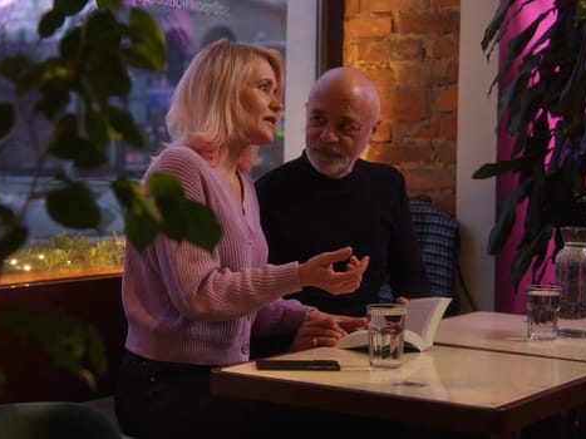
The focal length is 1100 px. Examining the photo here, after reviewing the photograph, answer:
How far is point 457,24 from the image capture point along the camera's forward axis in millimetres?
4461

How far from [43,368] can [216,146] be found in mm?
853

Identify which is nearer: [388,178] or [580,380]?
[580,380]

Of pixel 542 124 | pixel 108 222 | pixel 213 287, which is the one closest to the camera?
pixel 213 287

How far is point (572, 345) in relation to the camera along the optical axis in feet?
8.41

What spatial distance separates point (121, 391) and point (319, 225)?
95 centimetres

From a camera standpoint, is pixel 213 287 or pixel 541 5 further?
pixel 541 5

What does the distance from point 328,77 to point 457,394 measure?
1.67 meters

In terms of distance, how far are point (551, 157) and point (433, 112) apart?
2.52 ft

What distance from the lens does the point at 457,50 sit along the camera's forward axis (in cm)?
446

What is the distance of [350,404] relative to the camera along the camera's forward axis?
1.96m

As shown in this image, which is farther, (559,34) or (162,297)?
(559,34)

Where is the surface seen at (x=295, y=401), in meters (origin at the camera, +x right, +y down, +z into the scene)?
(0.00, 0.33, 2.02)

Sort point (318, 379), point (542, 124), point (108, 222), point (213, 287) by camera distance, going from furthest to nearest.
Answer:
point (542, 124) → point (108, 222) → point (213, 287) → point (318, 379)

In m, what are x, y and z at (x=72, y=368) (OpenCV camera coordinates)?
(-0.12, 0.08, 0.58)

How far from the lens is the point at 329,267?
8.41 feet

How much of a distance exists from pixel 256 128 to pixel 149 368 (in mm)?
710

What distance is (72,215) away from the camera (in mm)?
584

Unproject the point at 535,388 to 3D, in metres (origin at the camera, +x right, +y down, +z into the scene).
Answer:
(0.44, 0.31, 2.01)

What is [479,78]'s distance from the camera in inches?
172

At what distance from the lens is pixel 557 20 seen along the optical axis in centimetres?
385

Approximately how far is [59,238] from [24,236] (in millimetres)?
2700

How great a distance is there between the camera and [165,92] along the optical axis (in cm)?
378
